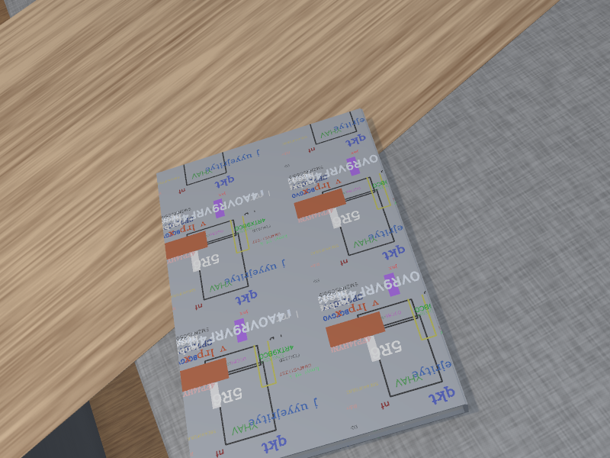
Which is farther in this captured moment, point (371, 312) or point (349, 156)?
point (349, 156)

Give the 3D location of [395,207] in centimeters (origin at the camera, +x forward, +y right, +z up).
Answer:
(43.1, 5.2, 1.3)

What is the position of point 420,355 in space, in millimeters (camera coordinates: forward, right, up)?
(378, 59, -64)

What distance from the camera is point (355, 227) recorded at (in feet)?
1.408

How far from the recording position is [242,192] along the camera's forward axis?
18.18 inches

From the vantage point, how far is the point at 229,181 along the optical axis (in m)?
0.469

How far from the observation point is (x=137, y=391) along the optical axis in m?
1.339

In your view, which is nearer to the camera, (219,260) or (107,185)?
(219,260)

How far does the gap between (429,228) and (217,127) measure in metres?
0.171

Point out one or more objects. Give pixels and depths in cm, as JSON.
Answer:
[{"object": "book", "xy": [299, 298], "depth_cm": 41.2}]

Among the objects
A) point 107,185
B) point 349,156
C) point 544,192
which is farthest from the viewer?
point 107,185

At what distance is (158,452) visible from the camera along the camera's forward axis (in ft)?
4.154

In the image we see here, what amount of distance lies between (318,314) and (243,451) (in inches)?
3.22

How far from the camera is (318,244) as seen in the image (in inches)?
16.87

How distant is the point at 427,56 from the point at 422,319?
20.3 cm

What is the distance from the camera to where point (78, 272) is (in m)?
0.472

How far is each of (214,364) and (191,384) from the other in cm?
1.6

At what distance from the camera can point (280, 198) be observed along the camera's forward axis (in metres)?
0.453
